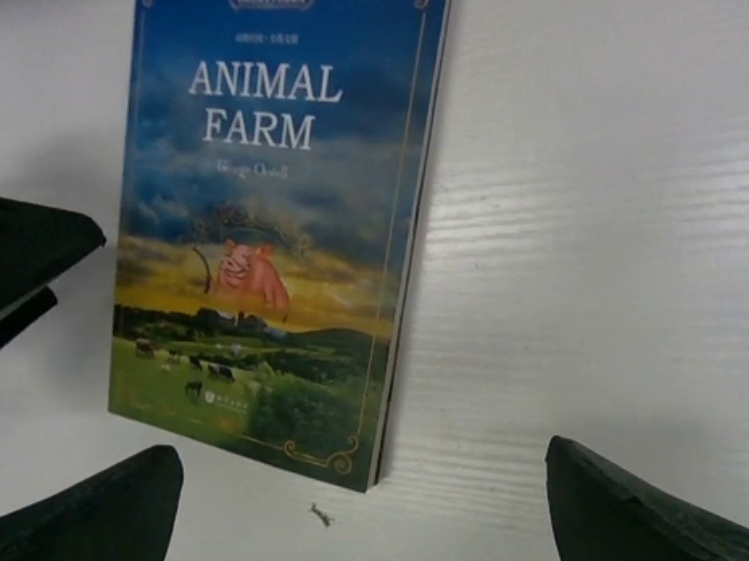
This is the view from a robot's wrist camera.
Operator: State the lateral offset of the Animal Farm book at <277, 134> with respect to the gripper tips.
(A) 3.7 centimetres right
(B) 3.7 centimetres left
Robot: B
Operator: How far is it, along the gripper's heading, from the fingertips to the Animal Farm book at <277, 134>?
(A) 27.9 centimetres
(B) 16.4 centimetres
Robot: B
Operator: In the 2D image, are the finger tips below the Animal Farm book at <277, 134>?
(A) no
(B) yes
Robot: B
